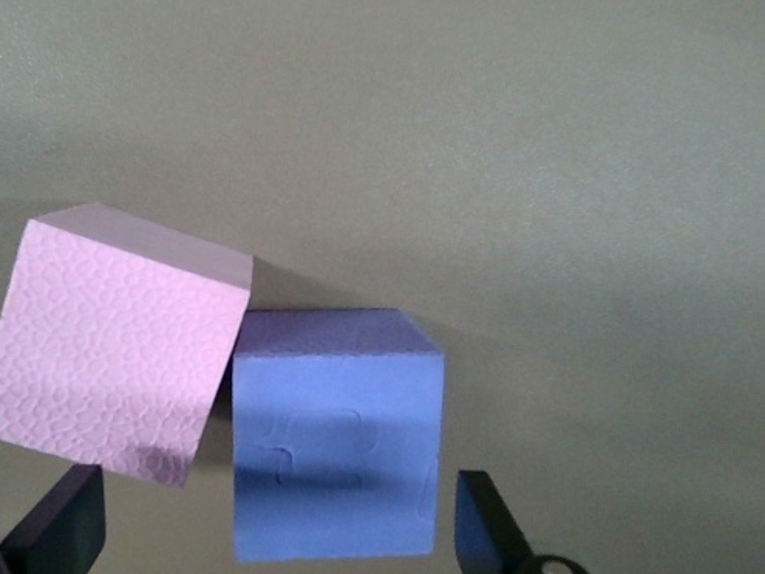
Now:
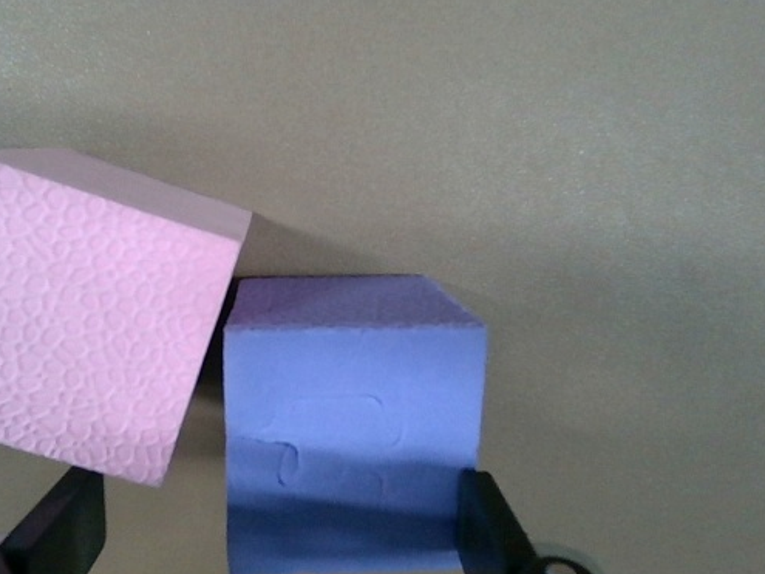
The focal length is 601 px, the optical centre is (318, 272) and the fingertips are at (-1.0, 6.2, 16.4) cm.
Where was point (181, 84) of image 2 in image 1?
[193, 145]
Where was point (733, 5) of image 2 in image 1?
[652, 85]
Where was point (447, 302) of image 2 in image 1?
[414, 333]
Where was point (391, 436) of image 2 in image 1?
[367, 443]
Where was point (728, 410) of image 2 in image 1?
[658, 423]
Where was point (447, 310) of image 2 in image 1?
[413, 340]
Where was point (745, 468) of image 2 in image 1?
[673, 472]
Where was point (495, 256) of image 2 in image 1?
[459, 292]
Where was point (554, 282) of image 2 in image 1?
[508, 315]
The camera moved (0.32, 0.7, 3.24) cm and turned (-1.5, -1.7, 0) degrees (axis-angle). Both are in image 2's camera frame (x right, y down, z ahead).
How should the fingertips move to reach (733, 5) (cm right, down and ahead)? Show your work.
In image 1: (652, 85)
Lens distortion: small
With the camera's turn undone = (652, 85) rotated by (1.5, 1.7, 0) degrees = (679, 64)
Disparity in y = 64 − 5 = 59 px
Pixels from centre = 64 − 272 = -208 px
Depth = (focal length × move down − pixels from centre × move ahead) / disparity = (601 × 0.7 − (-208) × 3.24) / 59 = (420.7 − (-673.92)) / 59 = 1094.62 / 59 = 18.6 cm
Right of the camera ≈ 13.0 cm
Down from the camera ≈ -8.4 cm
Offset = (right, down, depth) − fingertips = (13.0, -8.4, 18.6) − (-1.0, 6.2, 16.4) = (14.0, -14.6, 2.2) cm
Between the fingers? no
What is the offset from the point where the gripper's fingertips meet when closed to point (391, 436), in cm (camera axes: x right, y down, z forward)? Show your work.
In image 1: (367, 443)
Lens distortion: small
With the camera's turn undone = (367, 443) rotated by (1.5, 1.7, 0) degrees = (385, 427)
Disparity in y = 427 − 436 = -9 px, too small to triangulate
Depth by eye ≈ 13.9 cm
Right of the camera = (x − centre x) × depth / focal length = (391 − 318) × 13.9 / 601 = 1.7 cm
Down from the camera = (y − centre y) × depth / focal length = (436 − 272) × 13.9 / 601 = 3.8 cm
Offset = (right, down, depth) − fingertips = (1.7, 3.8, 13.9) − (-1.0, 6.2, 16.4) = (2.7, -2.4, -2.5) cm
Between the fingers? no
